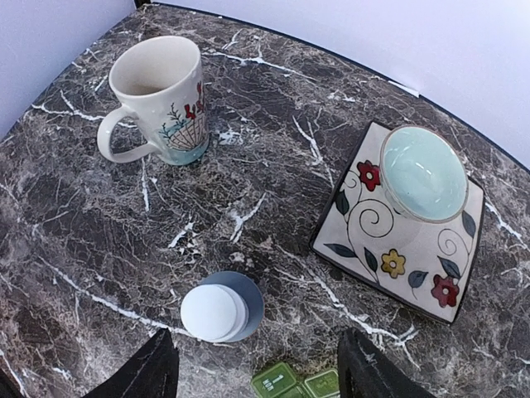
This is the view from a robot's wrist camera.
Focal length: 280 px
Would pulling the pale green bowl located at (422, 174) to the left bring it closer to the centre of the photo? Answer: Yes.
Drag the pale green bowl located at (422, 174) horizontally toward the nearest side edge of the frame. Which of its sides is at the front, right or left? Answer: Right.
